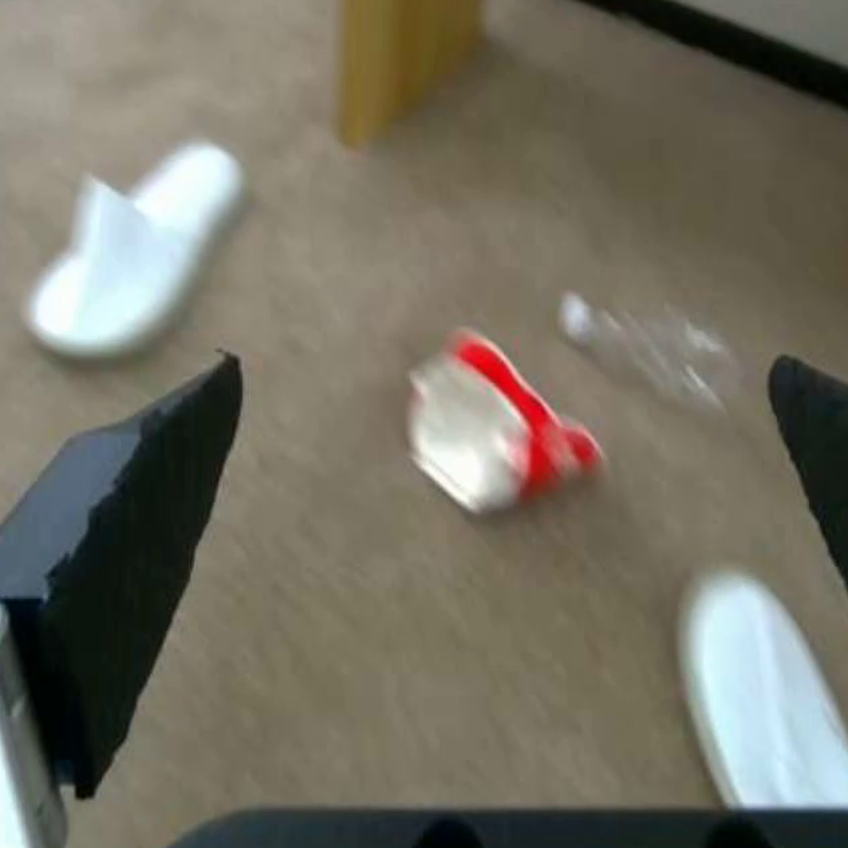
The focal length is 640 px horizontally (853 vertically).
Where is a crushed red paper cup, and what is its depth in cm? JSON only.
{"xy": [488, 440], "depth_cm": 49.0}
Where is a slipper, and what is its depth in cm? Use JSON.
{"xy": [779, 750], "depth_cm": 40.2}
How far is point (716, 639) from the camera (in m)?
0.443
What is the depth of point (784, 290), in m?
0.751
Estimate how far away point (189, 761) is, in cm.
37.8
